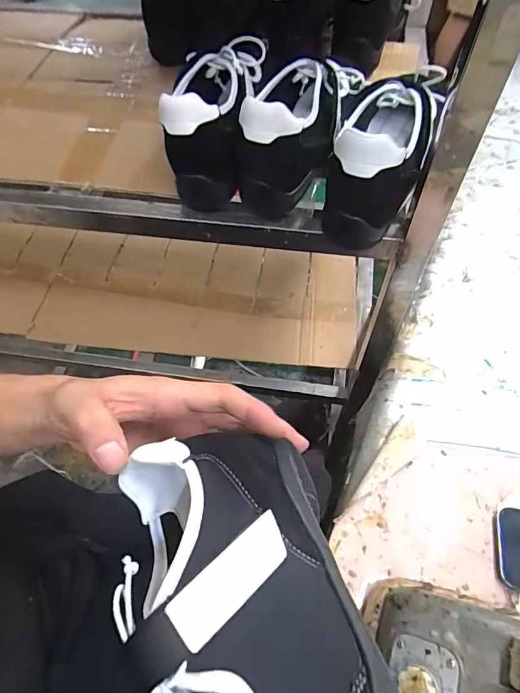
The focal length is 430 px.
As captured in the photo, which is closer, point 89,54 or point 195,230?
point 195,230

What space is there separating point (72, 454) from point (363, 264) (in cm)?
63.2

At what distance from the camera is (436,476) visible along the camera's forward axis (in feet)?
1.447

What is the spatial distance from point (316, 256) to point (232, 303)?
199 millimetres

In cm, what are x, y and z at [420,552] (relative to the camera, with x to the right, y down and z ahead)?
(15.1, 19.3, 40.6)

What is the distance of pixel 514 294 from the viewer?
56.3 cm

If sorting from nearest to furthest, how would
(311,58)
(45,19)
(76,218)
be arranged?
(311,58), (76,218), (45,19)

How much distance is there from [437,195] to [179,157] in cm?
23.2

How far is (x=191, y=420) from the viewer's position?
0.289 m

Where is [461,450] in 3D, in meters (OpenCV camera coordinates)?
(0.211, 0.109, 0.452)

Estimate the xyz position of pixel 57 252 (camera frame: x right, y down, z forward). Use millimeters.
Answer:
(-439, -203, 937)

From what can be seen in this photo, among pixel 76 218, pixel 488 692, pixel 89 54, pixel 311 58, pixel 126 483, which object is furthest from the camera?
pixel 89 54

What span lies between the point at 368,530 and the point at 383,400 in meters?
0.145

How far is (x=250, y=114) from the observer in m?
0.361

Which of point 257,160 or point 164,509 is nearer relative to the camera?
point 164,509

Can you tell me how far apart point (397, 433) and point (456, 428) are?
0.069 m

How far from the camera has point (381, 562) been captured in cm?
40.4

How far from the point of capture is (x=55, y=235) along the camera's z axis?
0.935 m

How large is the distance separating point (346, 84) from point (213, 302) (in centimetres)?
48.9

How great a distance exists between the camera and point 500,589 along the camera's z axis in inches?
15.25

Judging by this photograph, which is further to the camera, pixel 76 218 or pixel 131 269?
pixel 131 269

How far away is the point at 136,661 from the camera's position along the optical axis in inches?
15.41

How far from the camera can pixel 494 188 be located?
26.68 inches
